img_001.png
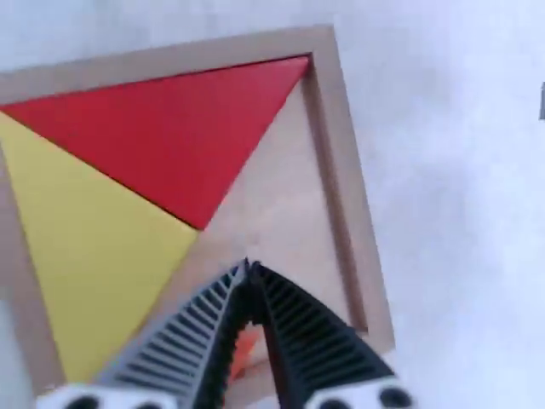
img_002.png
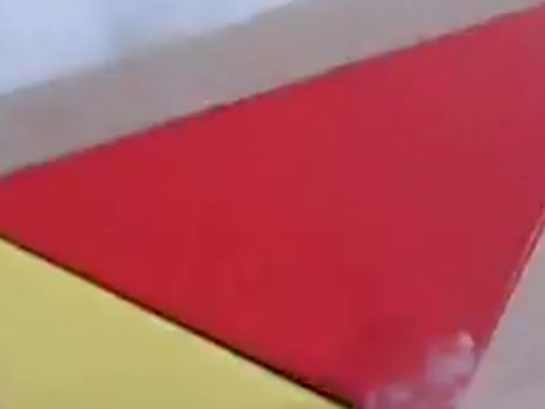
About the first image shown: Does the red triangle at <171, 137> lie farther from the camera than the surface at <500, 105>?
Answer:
no
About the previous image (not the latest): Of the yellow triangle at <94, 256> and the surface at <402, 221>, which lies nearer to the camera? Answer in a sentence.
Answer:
The yellow triangle at <94, 256> is nearer the lens.
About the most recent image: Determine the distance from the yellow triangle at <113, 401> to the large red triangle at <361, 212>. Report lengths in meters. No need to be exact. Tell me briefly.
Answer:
0.04 m
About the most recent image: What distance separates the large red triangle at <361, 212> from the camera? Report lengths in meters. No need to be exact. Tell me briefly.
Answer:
0.12 m, roughly.
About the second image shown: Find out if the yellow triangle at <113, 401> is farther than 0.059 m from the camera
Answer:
yes
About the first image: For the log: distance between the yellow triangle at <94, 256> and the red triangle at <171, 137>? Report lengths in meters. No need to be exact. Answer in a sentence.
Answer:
That's roughly 0.04 m.
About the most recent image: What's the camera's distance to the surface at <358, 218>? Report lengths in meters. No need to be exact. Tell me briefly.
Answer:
Somewhere near 0.12 m.
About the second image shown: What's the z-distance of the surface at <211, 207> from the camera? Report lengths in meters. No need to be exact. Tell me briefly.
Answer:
Around 0.12 m.
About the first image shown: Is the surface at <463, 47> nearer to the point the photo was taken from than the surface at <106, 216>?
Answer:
no
